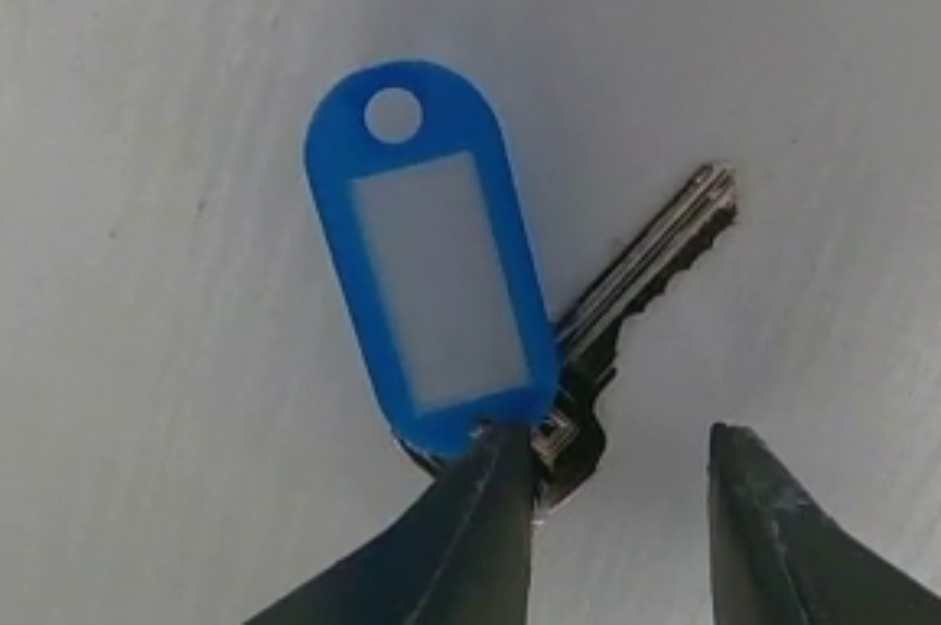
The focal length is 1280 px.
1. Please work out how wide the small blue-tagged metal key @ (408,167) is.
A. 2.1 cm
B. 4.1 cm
A
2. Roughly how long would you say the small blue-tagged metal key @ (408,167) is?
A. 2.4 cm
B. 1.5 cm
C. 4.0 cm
C
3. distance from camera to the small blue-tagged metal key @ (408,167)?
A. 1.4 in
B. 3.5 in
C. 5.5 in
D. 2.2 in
C
